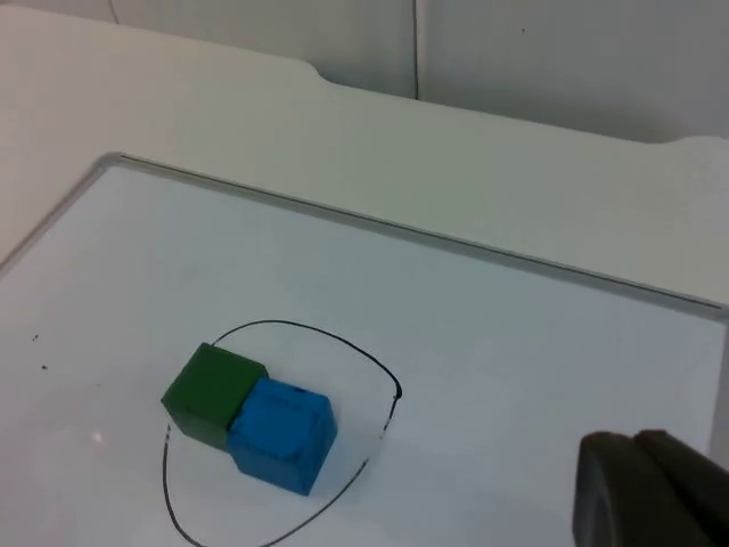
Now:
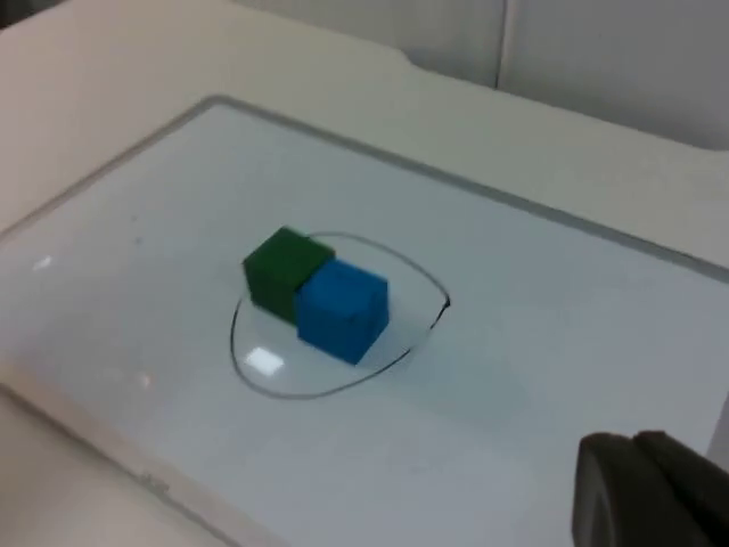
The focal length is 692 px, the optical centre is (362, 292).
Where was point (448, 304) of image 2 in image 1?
[399, 395]
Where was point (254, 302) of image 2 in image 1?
[183, 432]
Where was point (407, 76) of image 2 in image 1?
[319, 97]
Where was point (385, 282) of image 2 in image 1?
[325, 396]
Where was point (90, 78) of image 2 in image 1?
out of view
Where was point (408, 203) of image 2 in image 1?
[340, 266]
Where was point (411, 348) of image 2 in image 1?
[366, 459]
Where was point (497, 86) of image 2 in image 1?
[417, 94]
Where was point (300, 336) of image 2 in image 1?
[239, 469]
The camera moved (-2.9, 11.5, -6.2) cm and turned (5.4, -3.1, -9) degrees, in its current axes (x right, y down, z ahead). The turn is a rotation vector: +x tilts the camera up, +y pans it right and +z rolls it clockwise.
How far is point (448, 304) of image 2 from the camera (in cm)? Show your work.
Same point in image 1: (399, 395)
Lens distortion: small
Corrected for the turn = (399, 395) rotated by (-5.4, 3.1, 9) degrees = (415, 471)
Disparity in y = 471 - 304 = 167 px
Pixels from centre = 471 - 292 = 179 px
Depth = (focal length * move down - pixels from centre * move ahead) / disparity = (692 * 11.5 - 179 * (-6.2)) / 167 = (7958 - (-1109.8)) / 167 = 9067.8 / 167 = 54.3 cm
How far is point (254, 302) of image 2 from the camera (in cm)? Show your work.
Same point in image 1: (183, 432)
Lens distortion: small
Corrected for the turn = (183, 432) rotated by (-5.4, 3.1, 9) degrees = (194, 471)
Disparity in y = 471 - 302 = 169 px
Pixels from centre = 471 - 292 = 179 px
Depth = (focal length * move down - pixels from centre * move ahead) / disparity = (692 * 11.5 - 179 * (-6.2)) / 169 = (7958 - (-1109.8)) / 169 = 9067.8 / 169 = 53.7 cm
